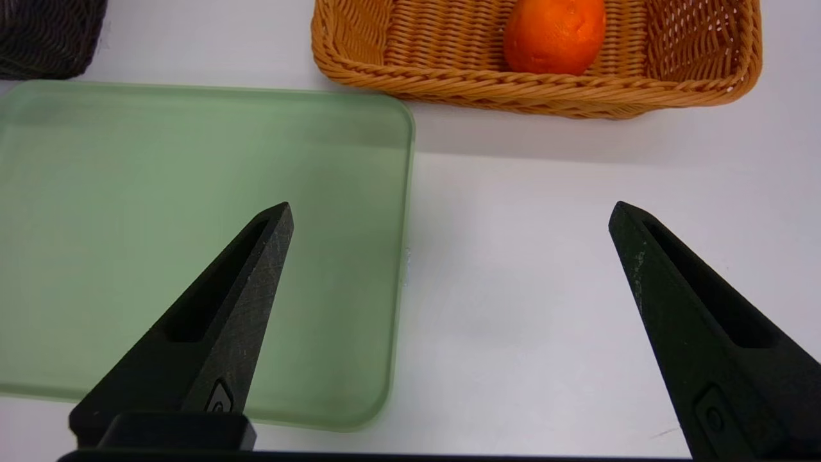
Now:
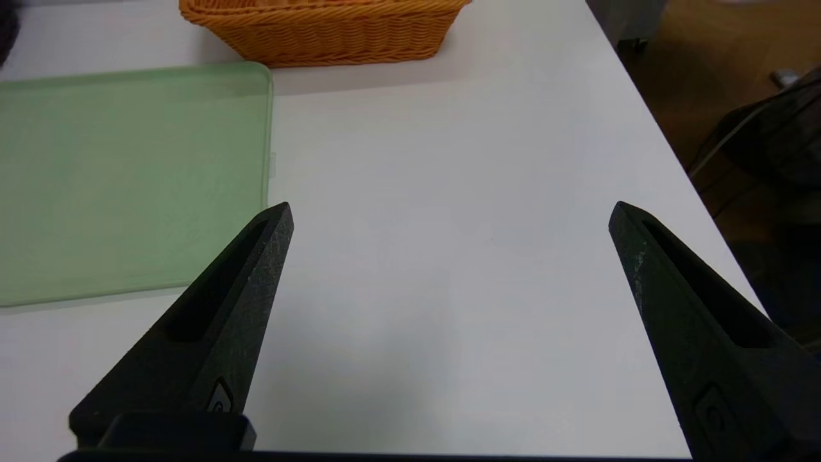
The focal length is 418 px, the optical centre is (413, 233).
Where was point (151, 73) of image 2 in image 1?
[264, 93]
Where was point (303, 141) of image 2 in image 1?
[445, 235]
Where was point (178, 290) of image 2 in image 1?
[295, 422]
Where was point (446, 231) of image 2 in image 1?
[608, 412]
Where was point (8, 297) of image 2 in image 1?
hidden
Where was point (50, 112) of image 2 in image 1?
[153, 134]
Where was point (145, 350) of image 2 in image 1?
on the gripper
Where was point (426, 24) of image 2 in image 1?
[652, 105]
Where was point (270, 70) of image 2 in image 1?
[412, 109]
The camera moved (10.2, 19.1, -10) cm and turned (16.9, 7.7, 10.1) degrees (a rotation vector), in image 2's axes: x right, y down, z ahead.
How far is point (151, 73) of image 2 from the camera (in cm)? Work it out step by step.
Match in image 1: (264, 93)
Lens distortion: small
With the camera's turn undone = (264, 93) rotated by (-16.9, -7.7, -10.1) degrees = (193, 250)
Disparity in y = 250 - 73 = 177 px
Pixels from centre = 250 - 233 = 17 px
Depth = (focal length * move down - pixels from centre * move ahead) / disparity = (418 * 19.1 - 17 * (-10)) / 177 = (7983.8 - (-170)) / 177 = 8153.8 / 177 = 46.1 cm
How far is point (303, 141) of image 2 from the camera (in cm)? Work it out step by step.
Match in image 1: (445, 235)
Lens distortion: small
With the camera's turn undone = (445, 235) rotated by (-16.9, -7.7, -10.1) degrees = (400, 361)
Disparity in y = 361 - 141 = 220 px
Pixels from centre = 361 - 233 = 128 px
Depth = (focal length * move down - pixels from centre * move ahead) / disparity = (418 * 19.1 - 128 * (-10)) / 220 = (7983.8 - (-1280)) / 220 = 9263.8 / 220 = 42.1 cm
